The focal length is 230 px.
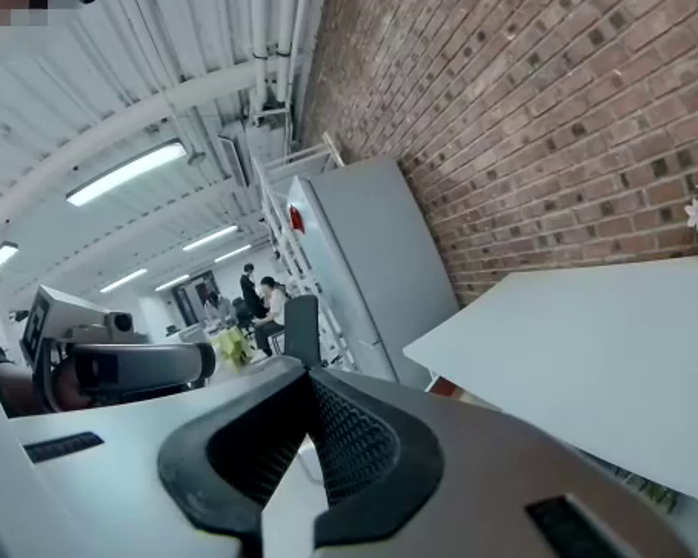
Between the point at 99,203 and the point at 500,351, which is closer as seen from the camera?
the point at 500,351

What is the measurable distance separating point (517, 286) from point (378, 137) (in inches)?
41.94

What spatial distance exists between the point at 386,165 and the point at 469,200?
450 mm

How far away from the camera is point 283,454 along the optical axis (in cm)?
9.1

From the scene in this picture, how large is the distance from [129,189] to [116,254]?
1.646 m

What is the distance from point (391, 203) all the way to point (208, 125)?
2.228 meters

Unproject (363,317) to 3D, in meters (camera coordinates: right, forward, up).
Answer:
(0.069, 1.093, -0.179)

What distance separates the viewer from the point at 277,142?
2261 mm

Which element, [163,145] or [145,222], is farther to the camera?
[145,222]

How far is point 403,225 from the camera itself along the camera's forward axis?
115.0cm

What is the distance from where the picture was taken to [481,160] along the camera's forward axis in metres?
0.799

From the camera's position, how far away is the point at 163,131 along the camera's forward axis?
155.5 cm

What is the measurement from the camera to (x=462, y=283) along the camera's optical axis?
1234mm

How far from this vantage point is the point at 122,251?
2896 millimetres

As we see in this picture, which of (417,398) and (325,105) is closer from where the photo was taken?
(417,398)

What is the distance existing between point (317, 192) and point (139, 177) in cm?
270.2

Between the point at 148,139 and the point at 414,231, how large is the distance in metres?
2.566

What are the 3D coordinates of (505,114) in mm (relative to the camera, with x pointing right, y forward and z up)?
(550, 619, 529)

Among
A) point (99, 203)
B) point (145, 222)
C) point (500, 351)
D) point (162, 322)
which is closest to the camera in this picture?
point (500, 351)

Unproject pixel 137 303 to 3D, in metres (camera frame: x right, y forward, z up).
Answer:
(-3.872, 3.280, -0.566)

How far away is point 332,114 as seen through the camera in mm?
1516

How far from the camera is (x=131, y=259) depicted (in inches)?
126.04

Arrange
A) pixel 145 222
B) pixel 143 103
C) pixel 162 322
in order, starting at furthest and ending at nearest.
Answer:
pixel 162 322, pixel 145 222, pixel 143 103
